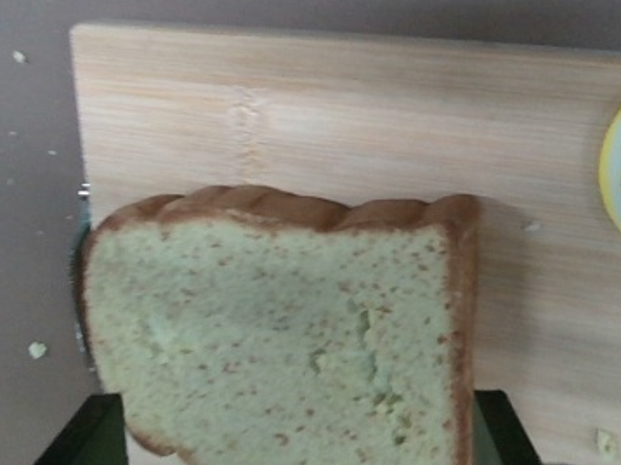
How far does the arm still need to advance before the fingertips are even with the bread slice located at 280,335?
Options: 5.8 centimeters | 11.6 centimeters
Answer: 5.8 centimeters
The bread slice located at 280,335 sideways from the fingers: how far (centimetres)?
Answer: left 1.0 centimeters
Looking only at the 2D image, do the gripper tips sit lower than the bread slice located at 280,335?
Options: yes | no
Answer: yes
